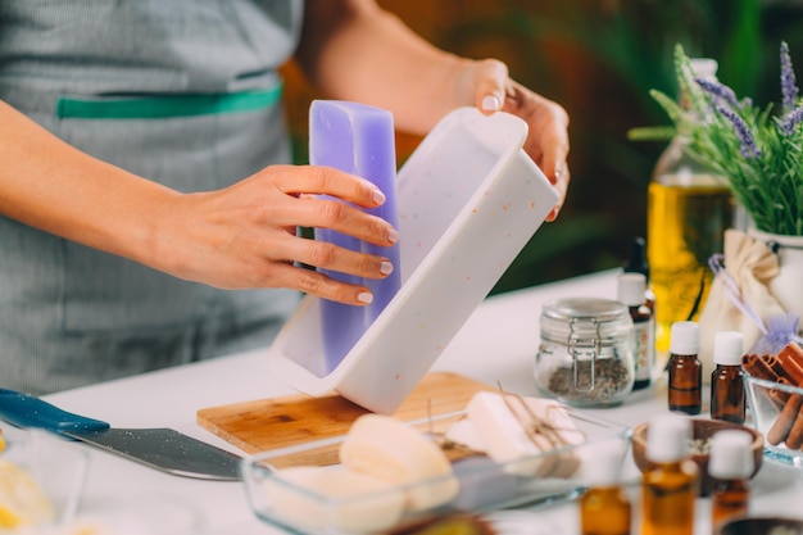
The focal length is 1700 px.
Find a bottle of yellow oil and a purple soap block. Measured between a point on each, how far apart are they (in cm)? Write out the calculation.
Bottle of yellow oil: at (685, 229), depth ~ 145.6 cm
Purple soap block: at (376, 164), depth ~ 126.4 cm
Gap in the image plane ~ 26.5 cm
Depth gap = 145.6 - 126.4 = 19.2 cm
Distance = sqrt(gap in the image plane**2 + depth gap**2) = sqrt(26.5**2 + 19.2**2) = 32.7 cm
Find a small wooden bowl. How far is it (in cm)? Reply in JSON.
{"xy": [698, 458], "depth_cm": 112.5}
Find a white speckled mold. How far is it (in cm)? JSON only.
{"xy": [438, 259], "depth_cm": 122.7}
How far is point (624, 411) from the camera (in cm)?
132.8
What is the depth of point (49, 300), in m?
1.557
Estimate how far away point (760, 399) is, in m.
1.207
